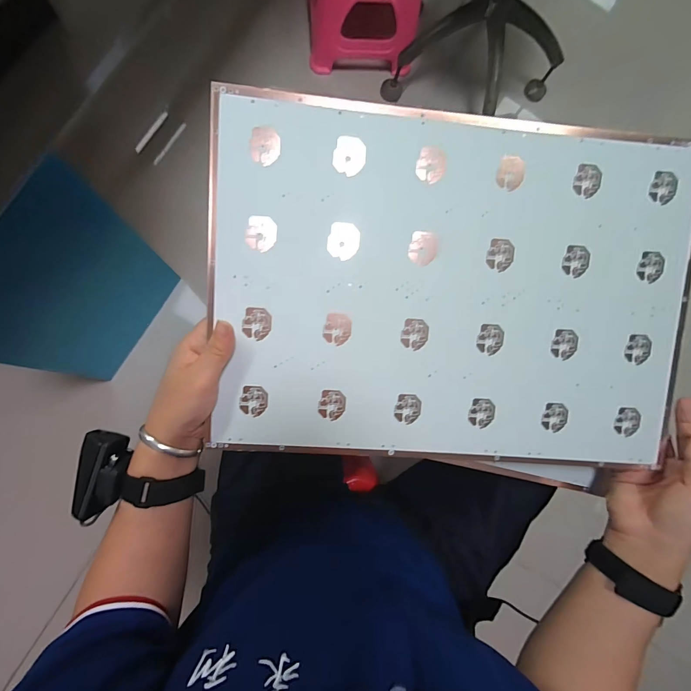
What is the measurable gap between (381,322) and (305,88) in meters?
0.914

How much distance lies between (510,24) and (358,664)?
4.310 ft

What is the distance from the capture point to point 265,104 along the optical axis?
0.286 meters

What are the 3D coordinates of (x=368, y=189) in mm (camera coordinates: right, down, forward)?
(18, -129, 300)

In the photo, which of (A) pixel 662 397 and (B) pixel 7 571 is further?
(B) pixel 7 571

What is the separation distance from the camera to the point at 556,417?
32.9 centimetres

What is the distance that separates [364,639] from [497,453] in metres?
0.191

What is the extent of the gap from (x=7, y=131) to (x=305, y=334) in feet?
3.796

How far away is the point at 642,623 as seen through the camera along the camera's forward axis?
1.018 feet

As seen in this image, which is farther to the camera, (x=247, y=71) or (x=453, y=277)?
(x=247, y=71)

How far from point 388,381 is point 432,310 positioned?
0.074 m

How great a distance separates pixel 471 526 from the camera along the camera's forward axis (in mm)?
460

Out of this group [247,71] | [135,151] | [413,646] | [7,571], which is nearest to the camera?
[413,646]

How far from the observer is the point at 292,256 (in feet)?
0.983

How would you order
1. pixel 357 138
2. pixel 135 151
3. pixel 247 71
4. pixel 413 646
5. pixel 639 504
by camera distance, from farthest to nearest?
pixel 247 71
pixel 135 151
pixel 639 504
pixel 357 138
pixel 413 646

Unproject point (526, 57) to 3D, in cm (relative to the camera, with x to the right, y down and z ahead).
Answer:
(46.9, -74.8, 98.1)

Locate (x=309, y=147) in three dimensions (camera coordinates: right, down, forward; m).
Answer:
(-0.031, -0.161, 0.296)

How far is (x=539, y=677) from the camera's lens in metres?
0.330

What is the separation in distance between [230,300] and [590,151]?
331 millimetres

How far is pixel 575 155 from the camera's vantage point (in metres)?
0.316

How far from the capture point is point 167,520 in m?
0.300

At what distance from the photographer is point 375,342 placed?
12.29 inches

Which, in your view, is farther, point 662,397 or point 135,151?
point 135,151
